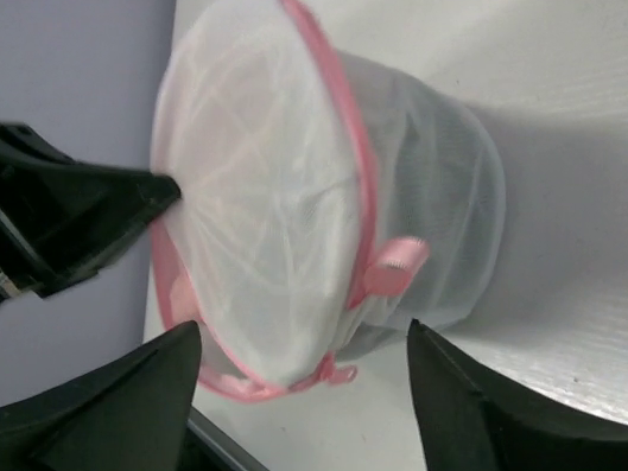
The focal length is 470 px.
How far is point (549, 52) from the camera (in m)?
0.24
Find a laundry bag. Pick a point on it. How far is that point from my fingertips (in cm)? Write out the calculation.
Where the fingertips would meet: pixel (301, 334), depth ≈ 14.9 cm
Laundry bag: pixel (338, 214), depth ≈ 15.6 cm
Forward = object depth − fingertip depth = 15.6 − 14.9 = 0.7 cm
Right of the fingertips ≈ 1.2 cm
Down from the fingertips ≈ -3.9 cm
Total distance = √(forward² + right² + down²) = √(0.7² + 1.2² + (-3.9)²) = 4.1 cm
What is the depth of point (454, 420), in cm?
10.0
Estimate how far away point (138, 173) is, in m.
0.24
